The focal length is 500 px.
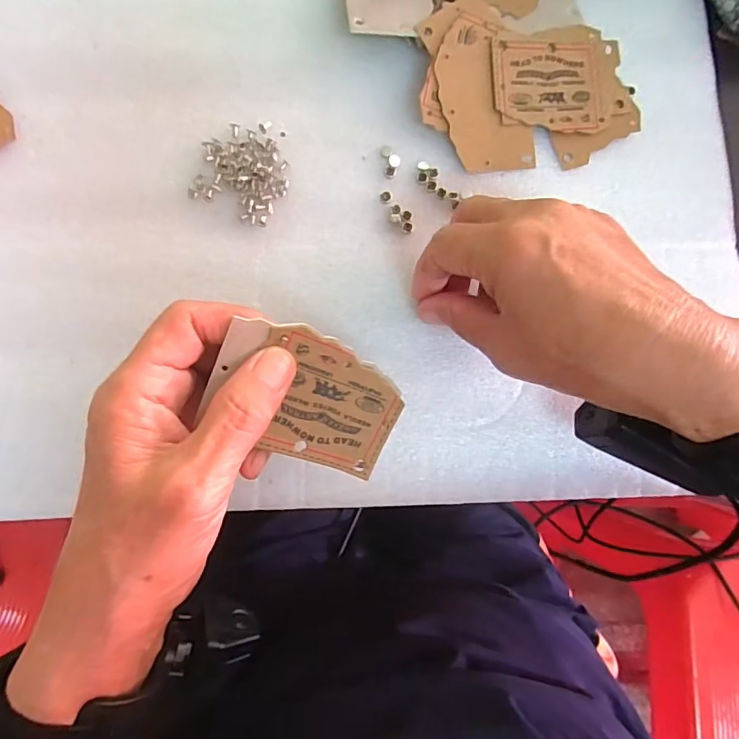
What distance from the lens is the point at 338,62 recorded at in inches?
11.63

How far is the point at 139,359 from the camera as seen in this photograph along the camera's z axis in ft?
0.608

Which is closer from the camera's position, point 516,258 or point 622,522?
point 516,258

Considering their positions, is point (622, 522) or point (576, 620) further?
point (622, 522)

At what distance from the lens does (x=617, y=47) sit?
30.0 centimetres

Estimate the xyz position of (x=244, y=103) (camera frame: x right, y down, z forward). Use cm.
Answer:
(-7.1, -15.1, 28.6)

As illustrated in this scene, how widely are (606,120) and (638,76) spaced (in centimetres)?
4.0

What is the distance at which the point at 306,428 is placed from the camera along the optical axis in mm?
222

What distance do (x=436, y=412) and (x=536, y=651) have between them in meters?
0.170

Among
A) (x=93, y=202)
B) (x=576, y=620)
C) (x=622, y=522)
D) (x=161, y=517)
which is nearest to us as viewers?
(x=161, y=517)

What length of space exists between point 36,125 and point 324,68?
0.164 meters

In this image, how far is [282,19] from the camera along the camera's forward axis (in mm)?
297

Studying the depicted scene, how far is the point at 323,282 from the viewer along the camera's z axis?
0.277 metres

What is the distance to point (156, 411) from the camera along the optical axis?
18.4 cm

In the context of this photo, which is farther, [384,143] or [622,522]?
[622,522]

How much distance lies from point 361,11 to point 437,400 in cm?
22.1

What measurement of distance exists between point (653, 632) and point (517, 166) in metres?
0.563

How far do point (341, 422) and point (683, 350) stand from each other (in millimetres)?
135

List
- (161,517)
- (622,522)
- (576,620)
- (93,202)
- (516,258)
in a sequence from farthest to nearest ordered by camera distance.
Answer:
(622,522)
(576,620)
(93,202)
(516,258)
(161,517)

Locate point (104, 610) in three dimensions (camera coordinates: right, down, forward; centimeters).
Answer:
(-8.9, 8.1, 16.9)

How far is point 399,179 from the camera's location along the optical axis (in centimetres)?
28.7

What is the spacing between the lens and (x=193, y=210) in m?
0.277

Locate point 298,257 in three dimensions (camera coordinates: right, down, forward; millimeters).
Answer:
(-39, -62, 278)
